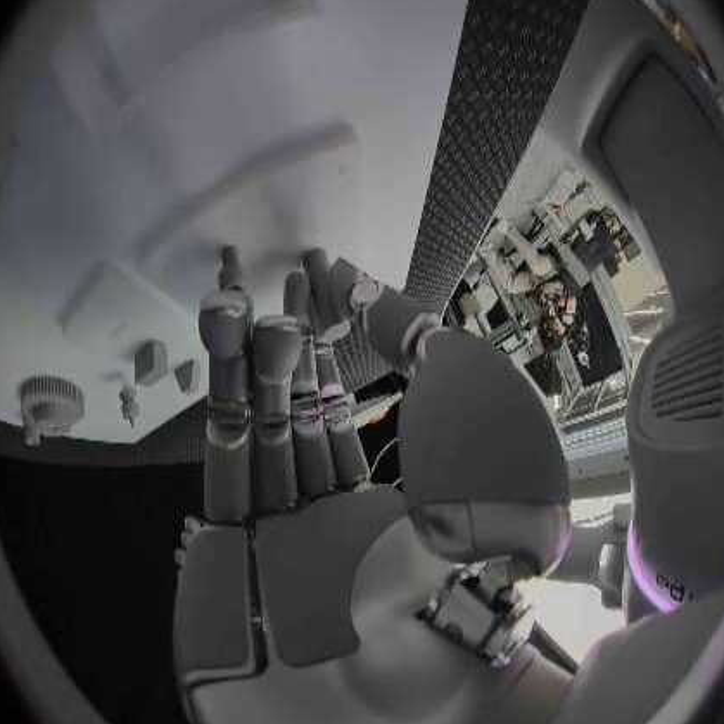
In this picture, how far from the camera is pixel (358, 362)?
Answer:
about 41.0 cm
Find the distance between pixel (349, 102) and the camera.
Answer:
about 7.0 cm
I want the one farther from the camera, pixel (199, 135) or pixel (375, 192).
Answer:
pixel (375, 192)
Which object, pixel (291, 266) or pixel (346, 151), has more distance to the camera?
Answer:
pixel (291, 266)
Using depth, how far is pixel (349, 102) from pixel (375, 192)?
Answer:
about 5.0 cm
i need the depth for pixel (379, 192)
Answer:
about 12.0 cm
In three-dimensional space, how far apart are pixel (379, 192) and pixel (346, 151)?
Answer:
about 3.6 cm
